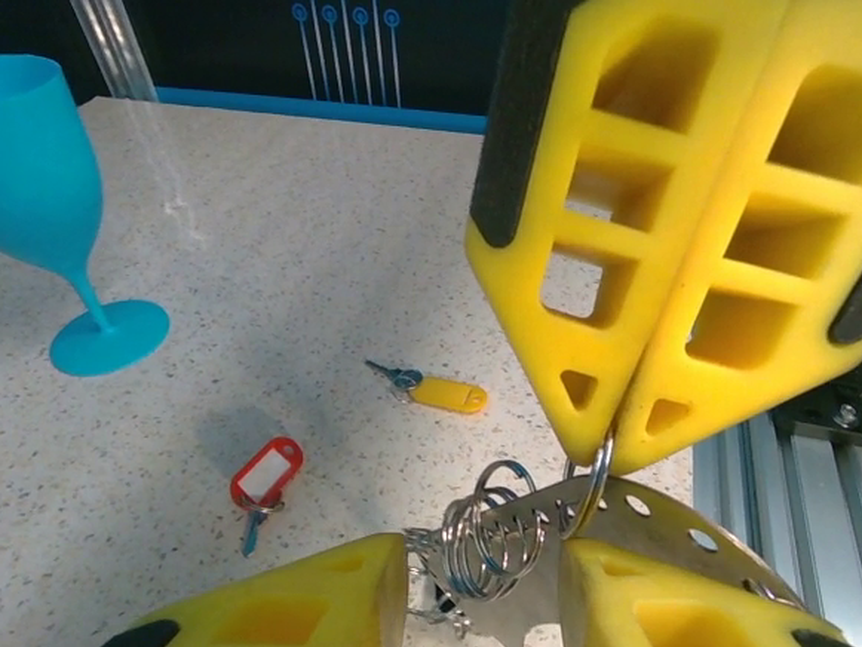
Prompt: To make the yellow key seen at [442, 395] bump the red key seen at [267, 475] by a sideways shove, should the shove go rightward or leftward, as the camera sees it?
Response: leftward

Prompt: If the camera turned away from the blue goblet by mistake, from which edge of the view would the blue goblet leave, right or left?
Response: left

Prompt: If a card slides sideways across the lens and the red key seen at [267, 475] is still visible after the blue goblet is hidden, which side did the card come from, right or left?
Response: left

